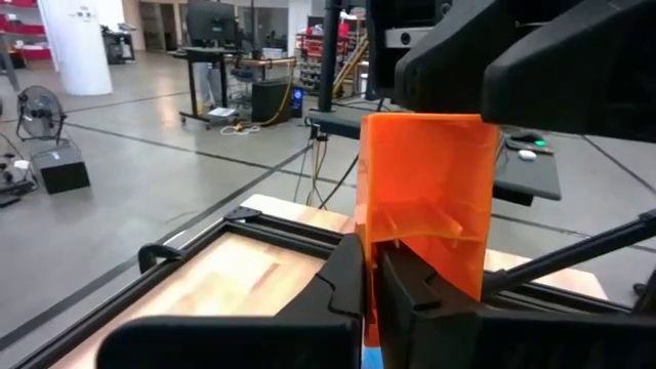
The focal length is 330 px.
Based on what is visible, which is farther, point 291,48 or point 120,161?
point 291,48

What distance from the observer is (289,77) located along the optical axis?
4.765 metres

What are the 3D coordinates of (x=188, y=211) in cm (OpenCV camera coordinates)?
(-105.6, 17.9, 244.8)

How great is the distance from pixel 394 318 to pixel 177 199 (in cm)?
280.6

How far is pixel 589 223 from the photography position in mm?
2671

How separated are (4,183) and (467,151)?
352.4 cm

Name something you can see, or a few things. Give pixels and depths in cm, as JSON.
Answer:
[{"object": "orange block", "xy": [433, 174], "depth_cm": 9.0}]

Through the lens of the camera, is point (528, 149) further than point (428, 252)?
Yes

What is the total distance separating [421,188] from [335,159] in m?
3.333

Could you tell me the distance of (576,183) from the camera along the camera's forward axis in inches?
133.34

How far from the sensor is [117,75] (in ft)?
18.418

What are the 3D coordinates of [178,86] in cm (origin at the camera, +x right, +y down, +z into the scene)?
(-256.6, -170.5, 557.4)

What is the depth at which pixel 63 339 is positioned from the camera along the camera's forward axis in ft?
1.366

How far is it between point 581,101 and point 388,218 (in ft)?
0.177

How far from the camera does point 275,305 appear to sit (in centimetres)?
51.7

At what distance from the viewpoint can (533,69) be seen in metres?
0.069

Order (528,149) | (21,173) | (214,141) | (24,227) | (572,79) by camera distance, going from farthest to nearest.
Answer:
(214,141), (21,173), (24,227), (528,149), (572,79)

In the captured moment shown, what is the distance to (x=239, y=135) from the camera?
415.1 centimetres
